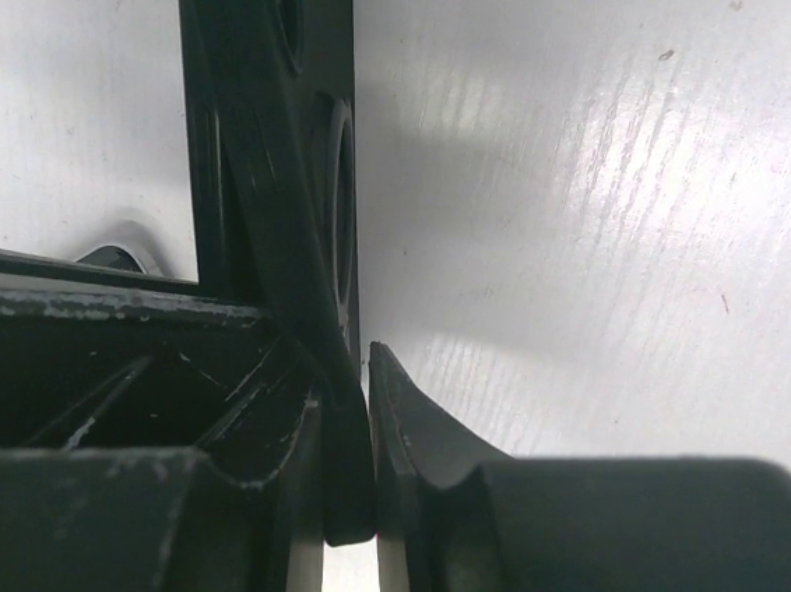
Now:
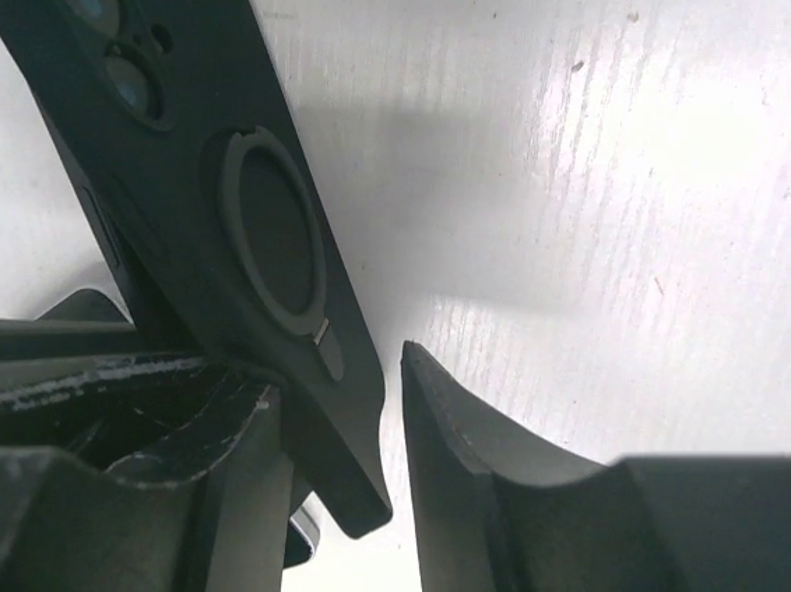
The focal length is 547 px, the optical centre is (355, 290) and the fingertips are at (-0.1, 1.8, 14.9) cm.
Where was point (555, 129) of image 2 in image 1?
[631, 123]
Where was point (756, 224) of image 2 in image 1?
out of view
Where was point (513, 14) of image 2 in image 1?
out of view
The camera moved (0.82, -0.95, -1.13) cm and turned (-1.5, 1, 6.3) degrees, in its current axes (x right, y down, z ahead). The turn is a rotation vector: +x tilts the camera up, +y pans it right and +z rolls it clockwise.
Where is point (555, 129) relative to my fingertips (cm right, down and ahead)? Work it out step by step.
Same point in image 1: (631, 123)
Lens distortion: small
Without the rotation = (631, 123) rotated by (1.5, -1, -6.3) degrees = (601, 80)
Parallax in y = 80 - 129 = -49 px
Pixels from centre = 80 - 290 = -210 px
Depth = (focal length · move down - pixels from centre · move ahead) / parallax = (547 · (-0.95) - (-210) · (-1.13)) / (-49) = (-519.65 - 237.3) / (-49) = -756.95 / (-49) = 15.4 cm
Right of the camera = (x - centre x) · depth / focal length = (555 - 355) · 15.4 / 547 = 5.6 cm
Down from the camera = (y - centre y) · depth / focal length = (129 - 290) · 15.4 / 547 = -4.5 cm
From the fingertips = (right, down, depth) - fingertips = (5.6, -4.5, 15.4) - (-0.1, 1.8, 14.9) = (5.7, -6.3, 0.5) cm
Between the fingers? no
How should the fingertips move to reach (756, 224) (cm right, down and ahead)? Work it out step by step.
Same point in image 1: out of view, so can't triangulate
Depth ≈ 14.9 cm
Right of the camera ≈ 11.1 cm
Down from the camera ≈ -1.8 cm
From the fingertips = (right, down, depth) - fingertips = (11.1, -1.8, 14.9) - (-0.1, 1.8, 14.9) = (11.2, -3.6, 0.0) cm
Between the fingers? no
